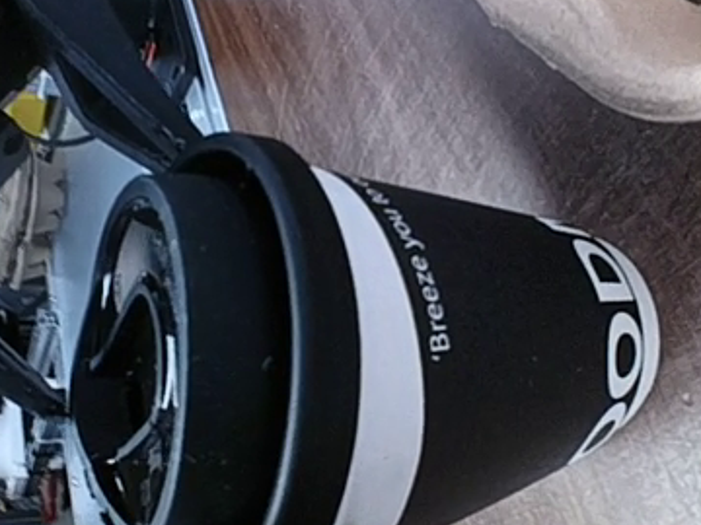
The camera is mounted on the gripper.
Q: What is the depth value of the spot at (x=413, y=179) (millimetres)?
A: 242mm
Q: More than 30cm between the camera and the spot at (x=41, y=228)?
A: Yes
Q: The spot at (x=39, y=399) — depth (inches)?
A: 4.9in
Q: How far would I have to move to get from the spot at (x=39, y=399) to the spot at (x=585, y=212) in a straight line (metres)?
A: 0.148m
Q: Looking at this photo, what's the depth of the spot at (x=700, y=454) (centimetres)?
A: 14.8cm
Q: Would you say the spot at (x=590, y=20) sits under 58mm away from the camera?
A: No
